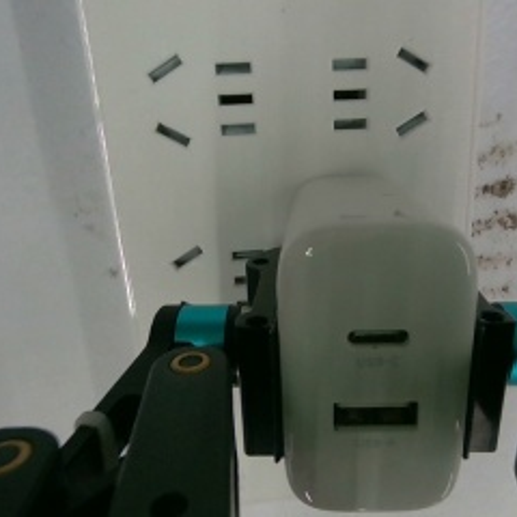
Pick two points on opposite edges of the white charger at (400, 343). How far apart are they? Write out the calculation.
Real size ≈ 3.1 cm
Endpoints: (281, 343), (470, 343)
Size in pixels = 470 - 281 = 189 px
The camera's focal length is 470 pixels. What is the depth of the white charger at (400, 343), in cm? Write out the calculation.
Depth = focal length × real size / size in pixels = 470 × 3.1 / 189 = 7.7 cm
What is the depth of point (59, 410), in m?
0.152
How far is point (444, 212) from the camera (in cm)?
11.5
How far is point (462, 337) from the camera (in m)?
0.075
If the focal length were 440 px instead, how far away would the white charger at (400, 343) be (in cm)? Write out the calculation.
Depth = focal length × real size / size in pixels = 440 × 3.1 / 189 = 7.2 cm
